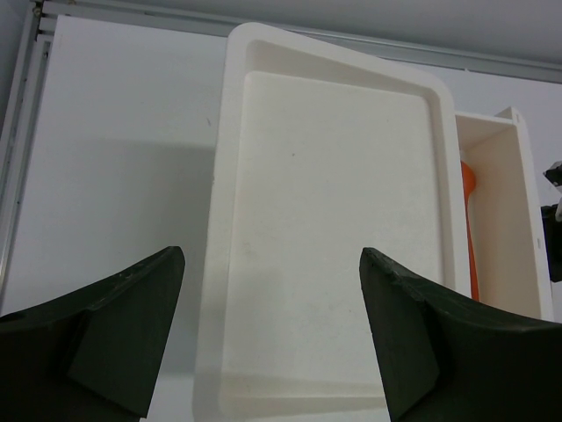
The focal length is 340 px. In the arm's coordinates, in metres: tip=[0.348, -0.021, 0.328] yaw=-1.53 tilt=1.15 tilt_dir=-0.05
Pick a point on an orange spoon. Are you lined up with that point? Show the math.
Orange spoon: at (469, 179)
Going straight down, the gripper lands at: (250, 273)
Offset right in the picture ≈ 0.229 m
Offset up in the picture ≈ 0.103 m
Picture right, in the arm's axes = (cos(yaw), sin(yaw)) = (cos(-1.53), sin(-1.53)) = (0.041, -0.999)
Picture up, in the arm's axes = (-sin(yaw), cos(yaw)) = (0.999, 0.041)
Move = offset right × picture right + offset up × picture up = 0.229 × (0.041, -0.999) + 0.103 × (0.999, 0.041) = (0.112, -0.225) m
New position = tip + move = (0.348, -0.021) + (0.112, -0.225) = (0.460, -0.246) m
Distance to move = √(0.112² + (-0.225)²) = 0.251 m
Lined up (within 0.02 m)? 0.251 ≥ 0.02, so no
